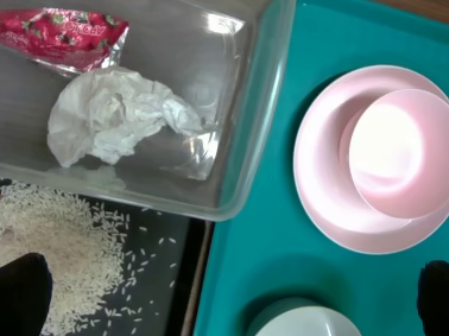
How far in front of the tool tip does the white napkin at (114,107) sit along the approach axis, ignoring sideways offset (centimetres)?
around 21.9 cm
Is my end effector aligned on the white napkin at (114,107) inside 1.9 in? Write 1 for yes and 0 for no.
0
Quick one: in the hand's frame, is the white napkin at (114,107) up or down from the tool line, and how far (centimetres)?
4.2 cm down
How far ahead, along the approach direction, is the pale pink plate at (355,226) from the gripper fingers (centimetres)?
around 23.9 cm
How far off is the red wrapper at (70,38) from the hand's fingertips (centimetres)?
around 28.9 cm
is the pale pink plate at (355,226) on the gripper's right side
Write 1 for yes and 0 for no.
1
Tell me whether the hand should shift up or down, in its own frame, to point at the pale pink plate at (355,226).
down
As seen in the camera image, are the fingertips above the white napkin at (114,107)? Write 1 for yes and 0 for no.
0
